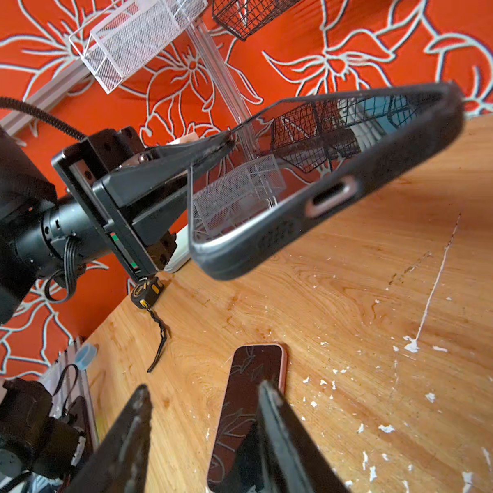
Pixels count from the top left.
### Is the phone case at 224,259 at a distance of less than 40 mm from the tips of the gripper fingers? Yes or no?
no

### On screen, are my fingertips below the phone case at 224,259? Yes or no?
yes

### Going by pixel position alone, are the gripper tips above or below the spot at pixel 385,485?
above

